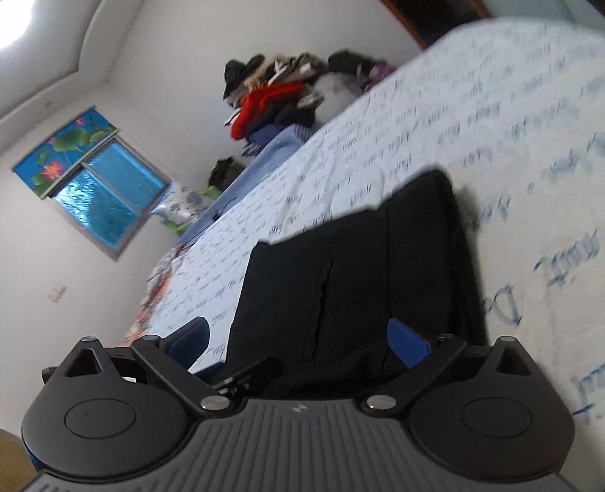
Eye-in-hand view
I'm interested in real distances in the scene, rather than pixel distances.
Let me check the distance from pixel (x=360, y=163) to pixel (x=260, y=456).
around 40.0 cm
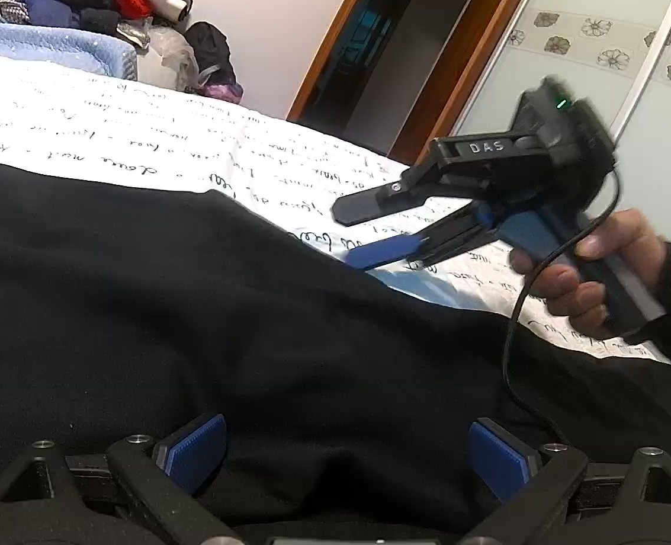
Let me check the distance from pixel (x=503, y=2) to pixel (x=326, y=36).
around 123.6 cm
